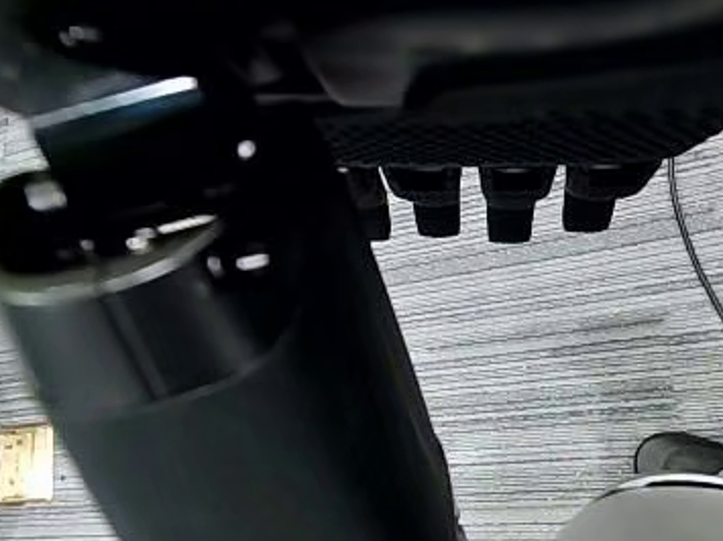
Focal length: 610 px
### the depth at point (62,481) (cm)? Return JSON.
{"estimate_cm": 91}

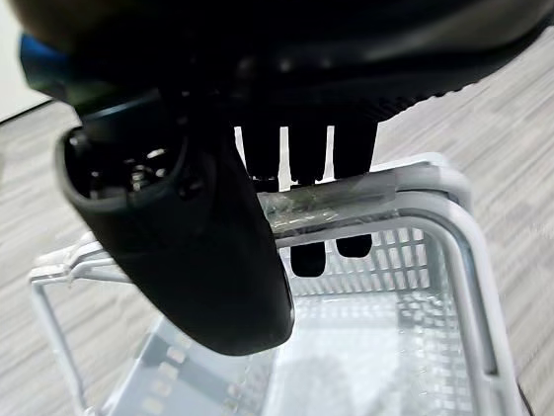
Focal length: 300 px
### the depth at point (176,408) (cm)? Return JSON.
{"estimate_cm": 29}

